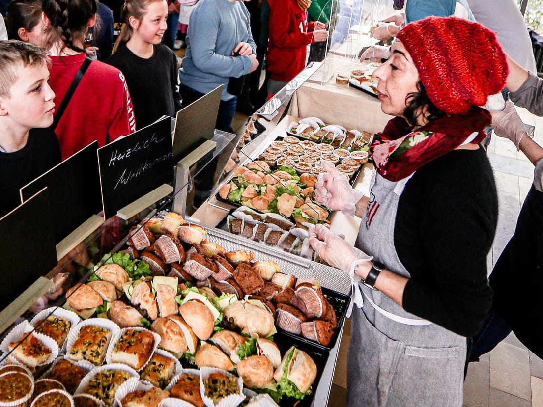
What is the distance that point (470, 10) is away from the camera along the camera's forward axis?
3.68 meters

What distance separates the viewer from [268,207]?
8.60ft

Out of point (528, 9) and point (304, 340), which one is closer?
point (304, 340)

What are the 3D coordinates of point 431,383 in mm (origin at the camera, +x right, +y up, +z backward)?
(521, -590, -1767)

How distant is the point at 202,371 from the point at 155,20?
182 cm

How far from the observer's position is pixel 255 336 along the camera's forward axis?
1663mm

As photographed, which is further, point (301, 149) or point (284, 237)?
point (301, 149)

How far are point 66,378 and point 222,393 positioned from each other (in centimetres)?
43

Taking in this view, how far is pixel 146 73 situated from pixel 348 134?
4.92ft

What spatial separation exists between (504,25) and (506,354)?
7.12 ft

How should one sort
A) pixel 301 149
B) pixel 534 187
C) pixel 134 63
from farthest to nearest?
pixel 301 149 > pixel 134 63 > pixel 534 187

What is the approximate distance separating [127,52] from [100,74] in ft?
1.85

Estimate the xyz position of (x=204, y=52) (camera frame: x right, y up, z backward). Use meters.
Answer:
(-0.45, 1.01, -3.42)

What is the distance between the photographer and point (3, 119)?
1.76 metres

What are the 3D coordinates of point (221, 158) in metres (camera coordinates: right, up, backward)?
(-0.22, 0.20, -2.28)

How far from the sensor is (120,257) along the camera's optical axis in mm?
1768

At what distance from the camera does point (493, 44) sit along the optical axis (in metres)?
1.42

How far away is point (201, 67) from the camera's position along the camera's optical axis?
3484mm

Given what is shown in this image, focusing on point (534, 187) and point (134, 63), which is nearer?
point (534, 187)

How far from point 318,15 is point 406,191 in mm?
4123

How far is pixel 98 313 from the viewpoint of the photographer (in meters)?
1.63

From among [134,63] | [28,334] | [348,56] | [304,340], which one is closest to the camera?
[28,334]

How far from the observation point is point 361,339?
1.90 metres
